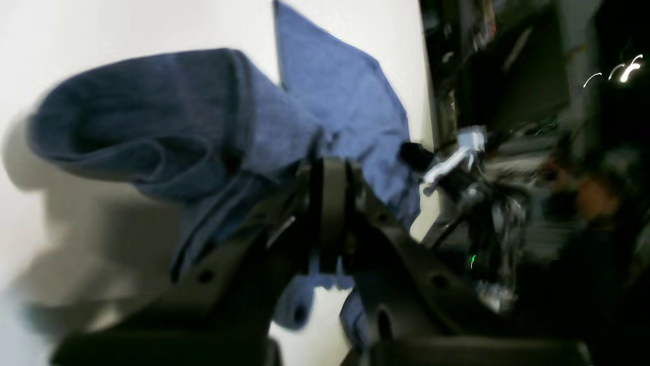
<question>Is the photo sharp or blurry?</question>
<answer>The photo is blurry, especially in the background.</answer>
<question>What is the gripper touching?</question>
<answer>The gripper appears to be touching the blue cloth.</answer>
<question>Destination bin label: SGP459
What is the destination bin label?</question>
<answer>The destination bin label is SGP459.</answer>
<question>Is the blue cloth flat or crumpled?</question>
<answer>The blue cloth is crumpled and bunched up.</answer>
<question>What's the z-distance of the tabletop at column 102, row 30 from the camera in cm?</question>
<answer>~16.2 centimetres</answer>
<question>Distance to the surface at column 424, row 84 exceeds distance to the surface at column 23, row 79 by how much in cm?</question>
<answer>~49.7 centimetres</answer>
